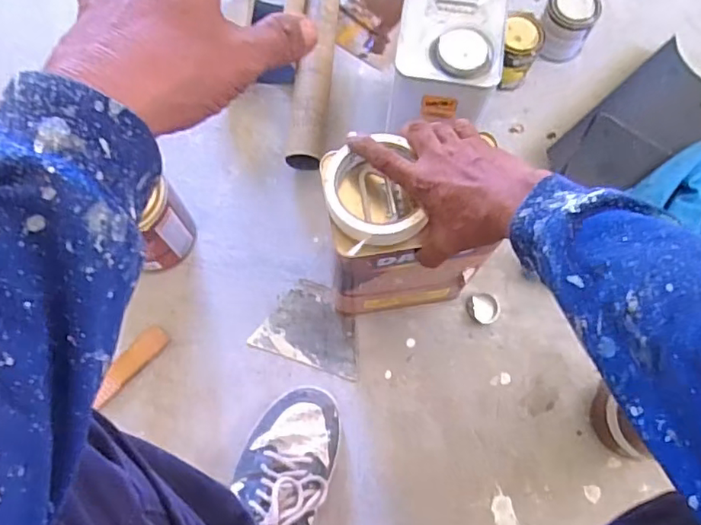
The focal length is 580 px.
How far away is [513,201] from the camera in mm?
428

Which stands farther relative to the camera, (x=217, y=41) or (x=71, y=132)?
(x=217, y=41)

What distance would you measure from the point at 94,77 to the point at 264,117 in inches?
26.09

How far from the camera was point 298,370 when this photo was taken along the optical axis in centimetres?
74.2

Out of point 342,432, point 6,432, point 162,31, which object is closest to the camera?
point 6,432

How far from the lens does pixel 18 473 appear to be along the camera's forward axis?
0.693 ft

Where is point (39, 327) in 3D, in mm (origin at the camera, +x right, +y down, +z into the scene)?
(-115, 24, 214)

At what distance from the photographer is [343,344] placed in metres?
0.75

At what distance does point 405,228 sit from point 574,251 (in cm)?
16.2

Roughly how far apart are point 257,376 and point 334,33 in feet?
1.70

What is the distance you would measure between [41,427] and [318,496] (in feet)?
1.52

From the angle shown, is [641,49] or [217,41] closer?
[217,41]

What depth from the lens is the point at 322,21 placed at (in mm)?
866

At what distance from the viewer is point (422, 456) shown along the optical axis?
2.357 feet

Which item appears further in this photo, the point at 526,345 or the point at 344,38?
the point at 344,38

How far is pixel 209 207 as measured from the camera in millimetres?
821

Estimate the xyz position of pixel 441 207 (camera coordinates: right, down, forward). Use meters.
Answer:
(0.074, -0.045, 0.469)

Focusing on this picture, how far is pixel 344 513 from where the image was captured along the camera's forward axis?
27.28 inches

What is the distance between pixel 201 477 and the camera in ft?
1.61

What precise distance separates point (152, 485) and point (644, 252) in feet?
1.11

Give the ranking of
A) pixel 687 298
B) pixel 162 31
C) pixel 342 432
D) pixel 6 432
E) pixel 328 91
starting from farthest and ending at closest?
pixel 328 91, pixel 342 432, pixel 687 298, pixel 162 31, pixel 6 432

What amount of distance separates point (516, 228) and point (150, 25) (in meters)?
0.28

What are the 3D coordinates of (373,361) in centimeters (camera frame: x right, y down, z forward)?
(3.0, 12.7, 74.5)
